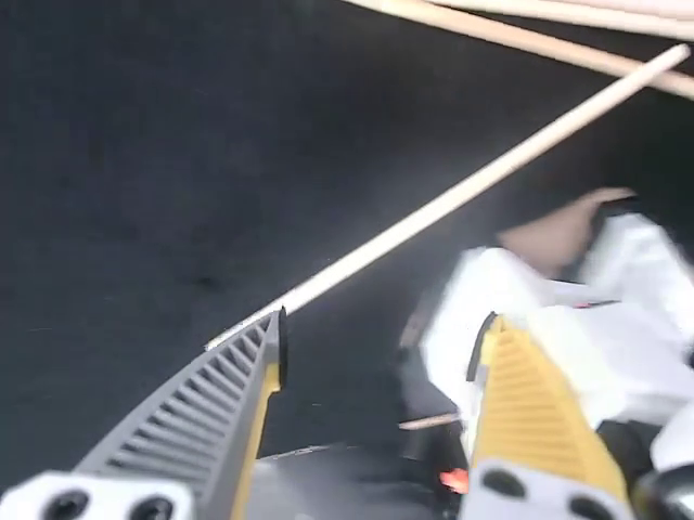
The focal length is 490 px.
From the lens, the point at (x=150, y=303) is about 20 centimeters away.
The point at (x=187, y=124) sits 17 centimeters from the camera.
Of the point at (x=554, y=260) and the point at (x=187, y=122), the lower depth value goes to the point at (x=187, y=122).
